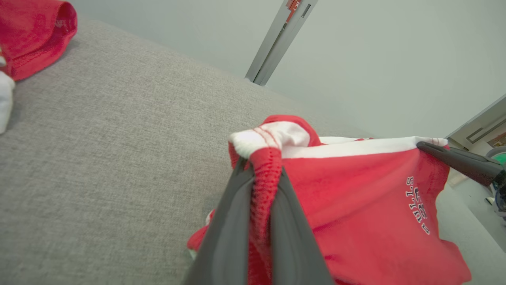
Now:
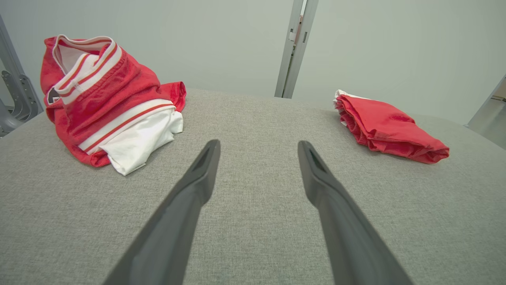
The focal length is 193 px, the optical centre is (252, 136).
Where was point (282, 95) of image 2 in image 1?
[256, 75]
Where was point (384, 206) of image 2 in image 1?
out of view
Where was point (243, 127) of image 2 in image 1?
[177, 142]
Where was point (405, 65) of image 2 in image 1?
[394, 84]
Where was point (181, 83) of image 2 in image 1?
[66, 5]
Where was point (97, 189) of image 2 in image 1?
out of view
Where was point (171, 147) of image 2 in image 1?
out of view
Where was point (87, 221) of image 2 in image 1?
out of view
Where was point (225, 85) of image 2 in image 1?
[184, 39]
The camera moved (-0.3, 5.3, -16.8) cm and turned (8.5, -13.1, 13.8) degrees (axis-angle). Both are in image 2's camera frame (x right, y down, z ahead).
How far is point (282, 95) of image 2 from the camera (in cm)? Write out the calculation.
In image 1: (256, 75)
Lens distortion: small
Corrected for the turn = (256, 75) rotated by (-8.5, 13.1, -13.8) degrees = (289, 100)
Shift in x = 289 - 282 = 7 px, too small to triangulate
Estimated depth ≈ 81.0 cm
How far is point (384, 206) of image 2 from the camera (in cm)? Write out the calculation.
In image 1: out of view, so can't triangulate
Estimated depth ≈ 23.3 cm
